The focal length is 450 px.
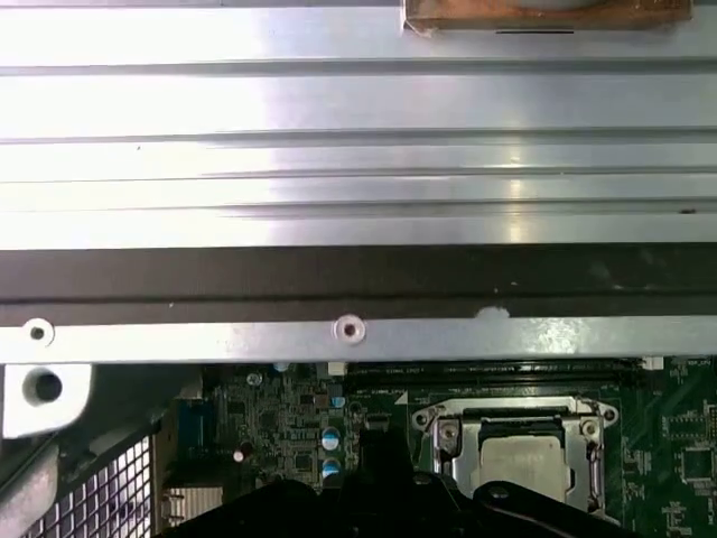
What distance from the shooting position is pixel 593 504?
0.215 meters

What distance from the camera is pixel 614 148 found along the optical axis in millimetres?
254

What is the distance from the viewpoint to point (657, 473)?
0.721 feet

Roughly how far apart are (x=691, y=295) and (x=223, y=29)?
25.6cm

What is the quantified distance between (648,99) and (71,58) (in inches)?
12.79

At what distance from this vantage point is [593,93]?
0.251m

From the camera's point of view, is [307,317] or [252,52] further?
[252,52]

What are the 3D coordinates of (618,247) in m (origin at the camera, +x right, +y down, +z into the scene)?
(0.042, -0.004, 0.070)

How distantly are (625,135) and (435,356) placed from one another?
0.817ft

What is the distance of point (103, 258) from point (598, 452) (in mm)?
231

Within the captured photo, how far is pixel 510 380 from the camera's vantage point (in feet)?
0.715

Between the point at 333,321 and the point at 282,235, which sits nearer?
the point at 333,321

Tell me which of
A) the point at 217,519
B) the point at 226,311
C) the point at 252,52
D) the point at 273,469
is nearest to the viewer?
the point at 226,311

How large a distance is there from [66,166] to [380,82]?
0.182 metres

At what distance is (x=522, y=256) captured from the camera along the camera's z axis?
0.070 metres

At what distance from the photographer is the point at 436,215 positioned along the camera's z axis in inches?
10.00

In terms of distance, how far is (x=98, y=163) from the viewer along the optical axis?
9.73 inches

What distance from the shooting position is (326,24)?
24.5 cm

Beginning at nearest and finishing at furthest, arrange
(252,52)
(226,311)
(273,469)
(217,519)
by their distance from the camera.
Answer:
(226,311) < (217,519) < (273,469) < (252,52)

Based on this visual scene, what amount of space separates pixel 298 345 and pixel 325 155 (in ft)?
0.642

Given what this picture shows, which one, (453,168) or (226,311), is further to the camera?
(453,168)

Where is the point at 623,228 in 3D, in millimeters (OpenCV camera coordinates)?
(154, -26, 254)

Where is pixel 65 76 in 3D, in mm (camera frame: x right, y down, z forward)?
(-161, -109, 243)
